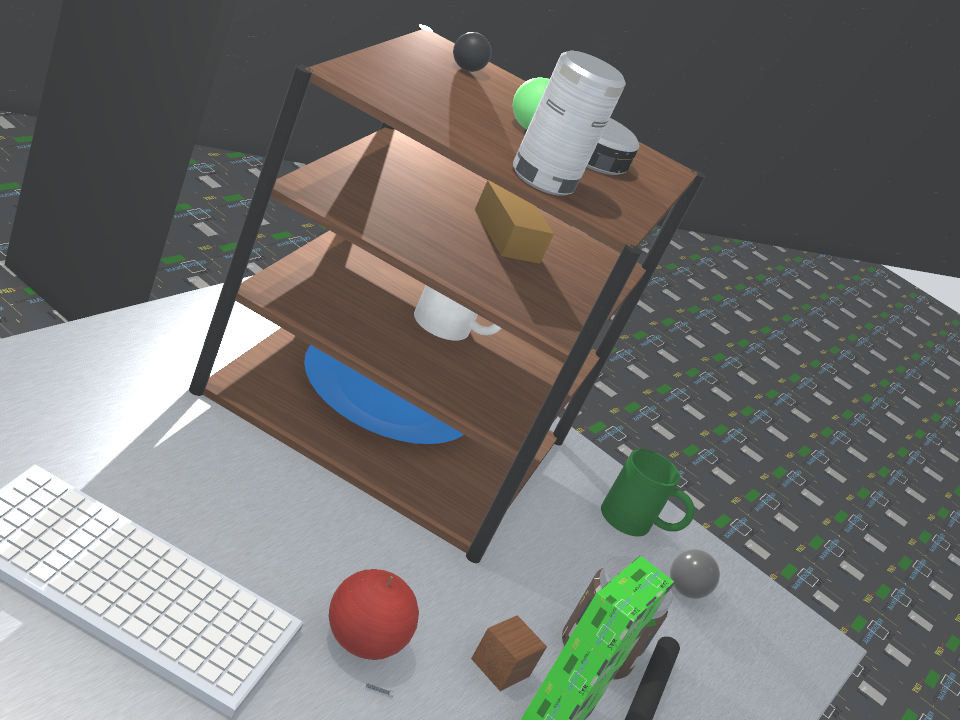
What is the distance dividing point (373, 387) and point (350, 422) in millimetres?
84

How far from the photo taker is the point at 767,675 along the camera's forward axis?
136.4 centimetres

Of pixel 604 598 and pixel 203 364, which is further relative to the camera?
pixel 203 364

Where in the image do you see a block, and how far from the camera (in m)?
(513,224), 1.318 m

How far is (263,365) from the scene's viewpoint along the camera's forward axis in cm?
146.2

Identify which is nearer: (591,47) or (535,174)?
(535,174)

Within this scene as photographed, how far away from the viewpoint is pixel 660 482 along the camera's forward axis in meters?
1.506

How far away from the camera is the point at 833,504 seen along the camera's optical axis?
352.4 centimetres

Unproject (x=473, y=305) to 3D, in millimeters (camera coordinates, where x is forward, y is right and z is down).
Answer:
(1222, -6, -54)

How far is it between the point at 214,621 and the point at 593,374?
0.615m

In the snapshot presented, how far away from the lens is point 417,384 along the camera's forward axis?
4.290ft

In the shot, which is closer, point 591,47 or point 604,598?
point 604,598

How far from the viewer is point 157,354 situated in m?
1.415

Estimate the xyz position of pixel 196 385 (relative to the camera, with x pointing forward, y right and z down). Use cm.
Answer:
(137.3, -31.6, 2.8)

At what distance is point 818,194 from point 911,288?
0.696m

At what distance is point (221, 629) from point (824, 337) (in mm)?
3762

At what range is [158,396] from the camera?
1353 millimetres

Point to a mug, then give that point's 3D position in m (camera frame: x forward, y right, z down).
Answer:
(644, 495), at (1.453, 0.194, 0.160)

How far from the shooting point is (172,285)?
3.129 meters
